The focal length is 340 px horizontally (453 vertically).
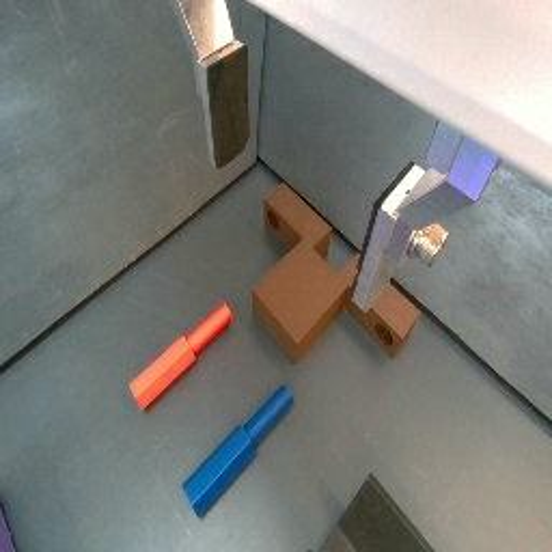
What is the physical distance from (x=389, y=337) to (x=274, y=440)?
0.13 m

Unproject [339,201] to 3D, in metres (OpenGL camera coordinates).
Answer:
(0.079, 0.065, -0.383)

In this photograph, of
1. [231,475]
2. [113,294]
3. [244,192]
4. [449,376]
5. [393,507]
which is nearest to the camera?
[393,507]

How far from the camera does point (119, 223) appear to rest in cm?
35.0

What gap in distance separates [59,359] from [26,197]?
0.12m

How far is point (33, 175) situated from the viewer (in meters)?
0.31

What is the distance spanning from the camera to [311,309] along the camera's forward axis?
30.6cm

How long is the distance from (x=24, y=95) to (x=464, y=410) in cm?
44.6

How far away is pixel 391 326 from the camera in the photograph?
0.30 meters

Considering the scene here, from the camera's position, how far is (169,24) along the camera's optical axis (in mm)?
367

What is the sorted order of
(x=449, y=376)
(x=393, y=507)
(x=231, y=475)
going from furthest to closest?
(x=449, y=376)
(x=231, y=475)
(x=393, y=507)

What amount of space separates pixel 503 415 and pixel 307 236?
0.21 meters

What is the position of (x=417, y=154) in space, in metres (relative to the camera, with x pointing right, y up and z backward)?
(0.149, 0.094, -0.338)

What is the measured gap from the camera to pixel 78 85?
0.32 m

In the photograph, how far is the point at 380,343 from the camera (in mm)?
319

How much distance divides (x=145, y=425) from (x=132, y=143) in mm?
215

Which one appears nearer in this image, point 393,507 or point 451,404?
point 393,507

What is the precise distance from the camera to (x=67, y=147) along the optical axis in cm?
32.2

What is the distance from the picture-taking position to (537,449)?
11.04 inches

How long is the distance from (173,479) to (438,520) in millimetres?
207

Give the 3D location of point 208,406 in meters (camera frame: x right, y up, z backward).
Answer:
(-0.054, -0.084, -0.296)

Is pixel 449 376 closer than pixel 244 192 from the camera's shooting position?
Yes

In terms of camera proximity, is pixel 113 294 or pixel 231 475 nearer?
pixel 231 475
